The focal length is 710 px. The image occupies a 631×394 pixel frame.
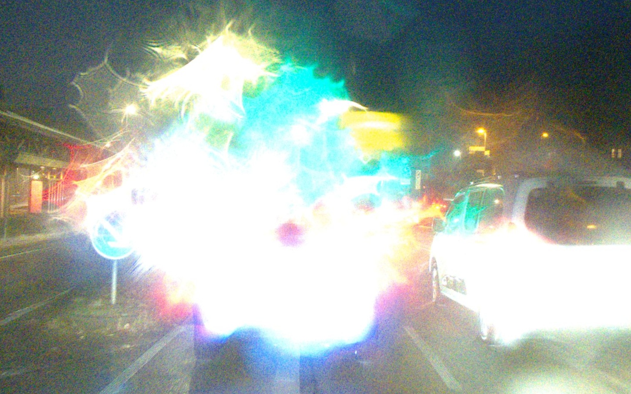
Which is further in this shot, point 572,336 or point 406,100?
point 406,100

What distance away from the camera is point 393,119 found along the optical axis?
43.5 metres

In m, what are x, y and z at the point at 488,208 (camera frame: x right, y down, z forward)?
(2.07, 0.13, 8.51)

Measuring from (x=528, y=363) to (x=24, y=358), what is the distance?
4.81 meters

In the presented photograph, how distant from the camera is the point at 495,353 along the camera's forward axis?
6.99m

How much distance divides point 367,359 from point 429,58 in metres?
38.2

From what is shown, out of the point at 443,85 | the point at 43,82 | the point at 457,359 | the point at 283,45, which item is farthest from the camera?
the point at 443,85

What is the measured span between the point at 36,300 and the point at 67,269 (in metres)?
2.24

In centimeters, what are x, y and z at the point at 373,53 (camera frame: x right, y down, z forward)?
(352, -828, 4298)

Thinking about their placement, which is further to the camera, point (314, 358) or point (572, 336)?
point (572, 336)

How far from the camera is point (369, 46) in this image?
42.8 metres

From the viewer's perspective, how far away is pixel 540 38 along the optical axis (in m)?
6.92

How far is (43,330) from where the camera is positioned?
8.46 m

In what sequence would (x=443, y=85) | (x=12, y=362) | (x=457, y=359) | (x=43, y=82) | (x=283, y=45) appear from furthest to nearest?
(x=443, y=85) → (x=43, y=82) → (x=457, y=359) → (x=12, y=362) → (x=283, y=45)

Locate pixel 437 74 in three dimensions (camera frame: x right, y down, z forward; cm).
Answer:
(736, -708, 4285)

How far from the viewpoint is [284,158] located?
6108mm

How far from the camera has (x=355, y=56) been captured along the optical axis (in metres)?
43.0

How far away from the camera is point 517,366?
22.4 feet

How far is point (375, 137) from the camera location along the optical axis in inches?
1711

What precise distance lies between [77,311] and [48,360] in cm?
185

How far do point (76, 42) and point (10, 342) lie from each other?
137 inches

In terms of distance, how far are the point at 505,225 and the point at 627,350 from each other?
1.66m

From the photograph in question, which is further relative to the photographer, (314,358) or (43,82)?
(43,82)
